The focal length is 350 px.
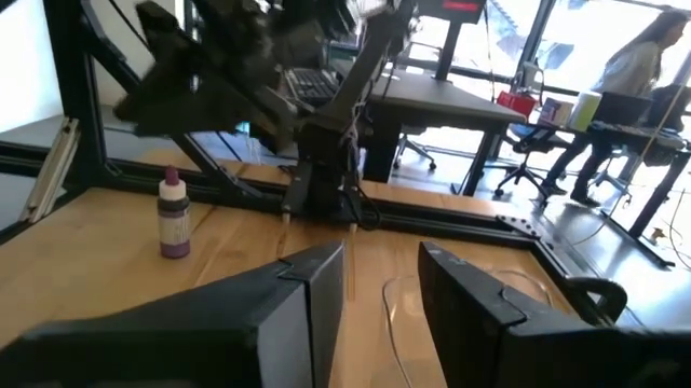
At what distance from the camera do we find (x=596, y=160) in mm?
2905

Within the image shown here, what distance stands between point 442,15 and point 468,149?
2.668 metres

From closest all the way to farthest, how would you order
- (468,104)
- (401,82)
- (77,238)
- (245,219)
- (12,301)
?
1. (12,301)
2. (77,238)
3. (245,219)
4. (468,104)
5. (401,82)

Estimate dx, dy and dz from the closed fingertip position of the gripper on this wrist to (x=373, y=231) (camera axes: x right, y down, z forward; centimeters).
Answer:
(2.3, 4.2, 45.5)

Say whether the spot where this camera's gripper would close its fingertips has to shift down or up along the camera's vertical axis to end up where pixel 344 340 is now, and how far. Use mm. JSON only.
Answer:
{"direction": "down", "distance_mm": 135}

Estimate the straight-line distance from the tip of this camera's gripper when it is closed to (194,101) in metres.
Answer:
0.250

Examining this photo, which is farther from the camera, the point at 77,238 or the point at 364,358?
the point at 77,238

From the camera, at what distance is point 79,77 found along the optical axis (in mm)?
468

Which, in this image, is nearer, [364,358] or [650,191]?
[364,358]

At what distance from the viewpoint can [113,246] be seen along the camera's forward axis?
0.431m

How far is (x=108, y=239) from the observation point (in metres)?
0.439

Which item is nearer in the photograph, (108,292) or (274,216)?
(108,292)

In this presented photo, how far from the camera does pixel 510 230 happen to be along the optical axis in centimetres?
61.1

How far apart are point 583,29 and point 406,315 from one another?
3.584 metres

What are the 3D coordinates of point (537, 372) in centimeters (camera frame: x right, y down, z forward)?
(2.6, 2.5, 4.9)

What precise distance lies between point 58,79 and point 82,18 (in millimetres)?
90

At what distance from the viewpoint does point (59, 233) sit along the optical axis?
0.434 metres

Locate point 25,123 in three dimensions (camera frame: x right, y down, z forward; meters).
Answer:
(-2.483, -0.533, 2.624)

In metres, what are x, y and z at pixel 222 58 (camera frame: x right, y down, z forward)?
(-0.107, -0.112, 0.287)

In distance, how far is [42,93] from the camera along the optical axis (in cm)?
271.1

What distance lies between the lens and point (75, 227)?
449 mm

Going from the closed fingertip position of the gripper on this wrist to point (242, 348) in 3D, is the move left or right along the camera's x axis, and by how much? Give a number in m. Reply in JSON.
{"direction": "left", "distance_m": 0.022}

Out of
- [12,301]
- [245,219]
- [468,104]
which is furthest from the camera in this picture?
[468,104]

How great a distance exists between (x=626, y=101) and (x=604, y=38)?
131.2cm

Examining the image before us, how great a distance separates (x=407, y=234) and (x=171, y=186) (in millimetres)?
355

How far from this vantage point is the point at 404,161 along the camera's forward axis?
3058 mm

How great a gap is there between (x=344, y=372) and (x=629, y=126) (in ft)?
8.448
